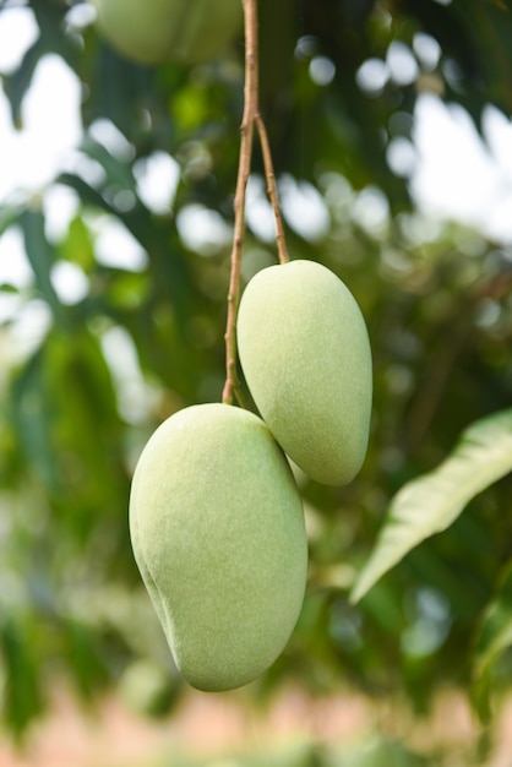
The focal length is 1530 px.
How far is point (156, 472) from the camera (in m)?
0.63
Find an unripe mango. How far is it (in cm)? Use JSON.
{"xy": [218, 543], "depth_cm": 61.4}
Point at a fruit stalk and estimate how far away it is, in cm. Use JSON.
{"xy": [272, 189], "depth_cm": 65.7}
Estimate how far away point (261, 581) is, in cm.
61.9
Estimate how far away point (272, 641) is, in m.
0.63
